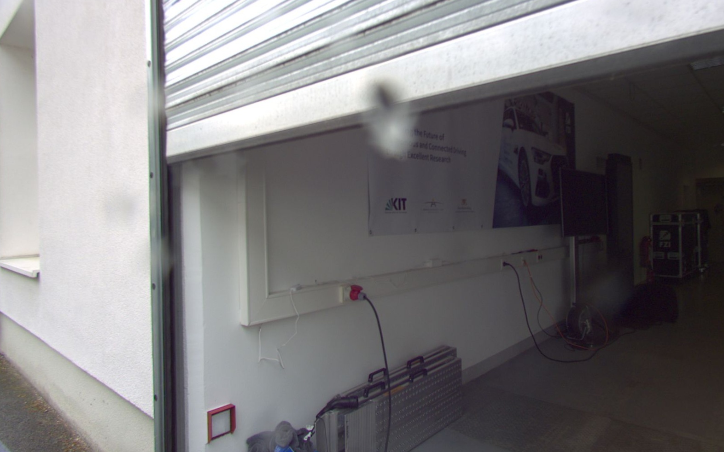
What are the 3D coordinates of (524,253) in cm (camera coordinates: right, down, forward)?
(160, 26, 457)

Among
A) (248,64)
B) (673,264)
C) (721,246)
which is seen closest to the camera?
(248,64)

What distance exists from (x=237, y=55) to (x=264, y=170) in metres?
0.88

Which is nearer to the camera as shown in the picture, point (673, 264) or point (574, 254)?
point (574, 254)

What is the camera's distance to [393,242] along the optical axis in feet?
10.3

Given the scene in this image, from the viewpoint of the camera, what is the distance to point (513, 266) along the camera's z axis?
4.31m

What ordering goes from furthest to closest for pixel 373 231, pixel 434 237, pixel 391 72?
pixel 434 237
pixel 373 231
pixel 391 72

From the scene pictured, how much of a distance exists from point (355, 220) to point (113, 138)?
54.8 inches

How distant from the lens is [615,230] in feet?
18.2

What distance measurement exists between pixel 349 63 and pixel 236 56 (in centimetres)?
38

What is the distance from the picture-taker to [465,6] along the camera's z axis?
3.26 ft

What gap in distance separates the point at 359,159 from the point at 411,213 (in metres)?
2.08

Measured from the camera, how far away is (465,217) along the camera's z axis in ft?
12.5

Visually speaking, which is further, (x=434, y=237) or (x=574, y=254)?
(x=574, y=254)

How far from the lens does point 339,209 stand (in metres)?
2.74

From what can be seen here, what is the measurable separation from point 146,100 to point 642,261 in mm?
8427

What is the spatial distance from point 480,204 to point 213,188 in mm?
2535

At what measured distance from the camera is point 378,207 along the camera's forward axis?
9.92 ft

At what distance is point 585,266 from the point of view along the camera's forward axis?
597 cm

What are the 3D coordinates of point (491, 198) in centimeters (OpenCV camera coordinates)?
(115, -24, 411)

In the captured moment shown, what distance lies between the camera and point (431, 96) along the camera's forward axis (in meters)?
1.02

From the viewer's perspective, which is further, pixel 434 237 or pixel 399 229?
pixel 434 237

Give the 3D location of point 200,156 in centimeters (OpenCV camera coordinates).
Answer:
(-69, -29, 194)
